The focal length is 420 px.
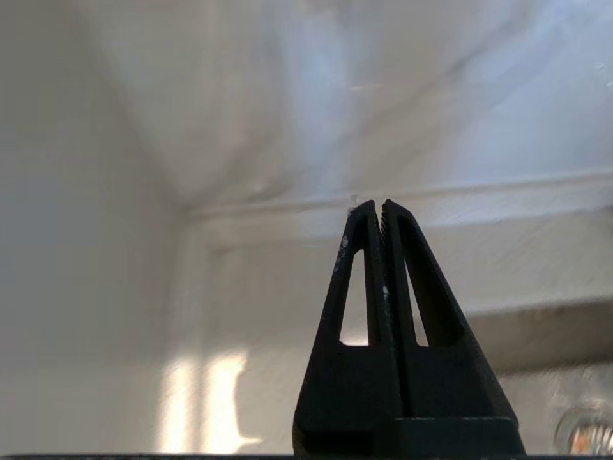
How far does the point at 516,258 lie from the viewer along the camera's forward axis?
43.6 cm

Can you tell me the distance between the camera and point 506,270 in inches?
16.96

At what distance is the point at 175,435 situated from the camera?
0.355 meters

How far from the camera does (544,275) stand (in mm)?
426
